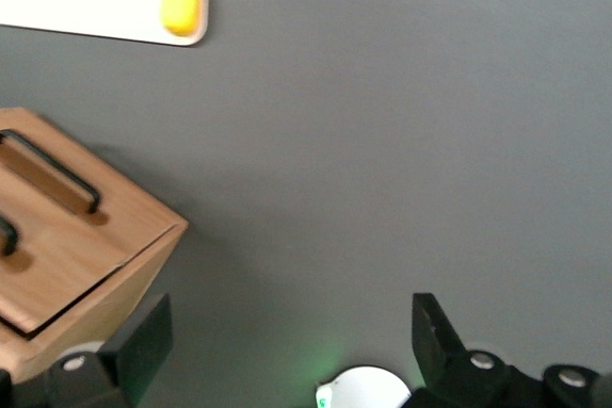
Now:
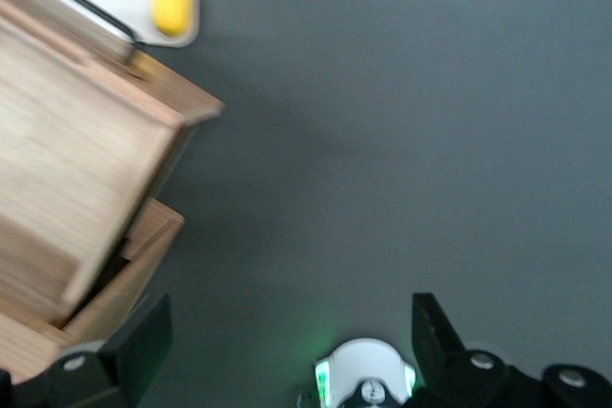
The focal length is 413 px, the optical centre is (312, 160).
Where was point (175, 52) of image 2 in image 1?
[183, 51]
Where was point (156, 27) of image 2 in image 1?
[165, 26]
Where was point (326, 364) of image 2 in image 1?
[328, 390]
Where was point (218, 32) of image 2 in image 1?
[227, 32]
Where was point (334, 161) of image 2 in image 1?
[345, 173]
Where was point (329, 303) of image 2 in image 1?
[335, 323]
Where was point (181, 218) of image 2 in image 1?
[184, 222]
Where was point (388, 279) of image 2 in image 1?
[399, 303]
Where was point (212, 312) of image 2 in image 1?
[213, 323]
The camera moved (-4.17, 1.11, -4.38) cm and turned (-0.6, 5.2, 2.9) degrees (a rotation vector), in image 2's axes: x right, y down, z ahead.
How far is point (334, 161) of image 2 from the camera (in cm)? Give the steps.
Same point in image 1: (345, 173)
Lens distortion: small
Without the rotation = (345, 173) rotated by (0.6, -5.2, -2.9) degrees = (308, 168)
Parallax in x = 308 - 334 = -26 px
Pixels from centre = 308 - 312 = -4 px
Depth = (focal length * move right - pixels from centre * move ahead) / parallax = (413 * (-4.17) - (-4) * (-4.38)) / (-26) = (-1722.21 - 17.52) / (-26) = -1739.73 / (-26) = 66.9 cm
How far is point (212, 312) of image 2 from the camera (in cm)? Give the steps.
Same point in image 1: (213, 323)
Lens distortion: small
Without the rotation = (213, 323) rotated by (0.6, -5.2, -2.9) degrees = (181, 328)
Parallax in x = 181 - 212 = -31 px
Pixels from centre = 181 - 312 = -131 px
Depth = (focal length * move right - pixels from centre * move ahead) / parallax = (413 * (-4.17) - (-131) * (-4.38)) / (-31) = (-1722.21 - 573.78) / (-31) = -2295.99 / (-31) = 74.1 cm
